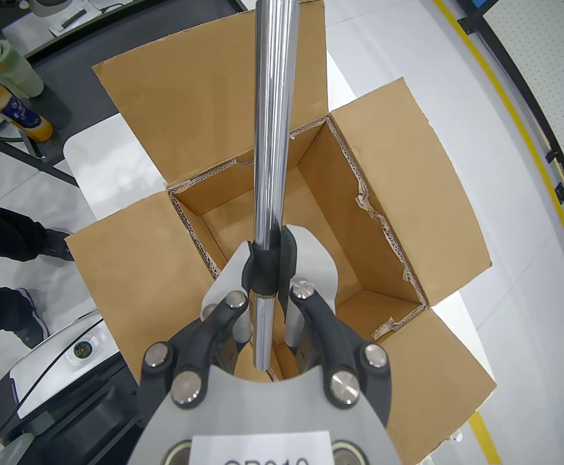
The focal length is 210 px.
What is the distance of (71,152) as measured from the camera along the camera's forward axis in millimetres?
379

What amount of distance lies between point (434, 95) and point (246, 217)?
5.801 ft

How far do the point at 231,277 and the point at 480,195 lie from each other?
187.6 cm

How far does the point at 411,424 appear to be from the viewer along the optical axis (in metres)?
0.23

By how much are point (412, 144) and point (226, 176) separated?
0.885ft

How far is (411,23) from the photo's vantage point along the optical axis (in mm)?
1468

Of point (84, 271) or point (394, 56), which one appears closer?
point (84, 271)

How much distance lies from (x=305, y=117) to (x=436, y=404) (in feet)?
1.27

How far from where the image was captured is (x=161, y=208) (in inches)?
9.58

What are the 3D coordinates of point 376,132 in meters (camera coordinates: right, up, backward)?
(0.144, 0.134, -0.294)

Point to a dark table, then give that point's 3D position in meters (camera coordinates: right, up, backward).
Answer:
(49, 88), at (-0.661, 0.410, -0.559)

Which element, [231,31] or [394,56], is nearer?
[231,31]

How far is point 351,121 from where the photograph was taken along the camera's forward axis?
0.29 m

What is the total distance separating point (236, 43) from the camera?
19.1 centimetres

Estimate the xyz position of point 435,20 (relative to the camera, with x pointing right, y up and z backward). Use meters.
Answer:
(1.315, 1.697, -1.533)

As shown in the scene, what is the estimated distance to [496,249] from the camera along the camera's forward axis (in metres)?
1.30

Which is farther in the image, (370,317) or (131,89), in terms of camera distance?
(370,317)

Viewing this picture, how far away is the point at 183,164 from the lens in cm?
23.9
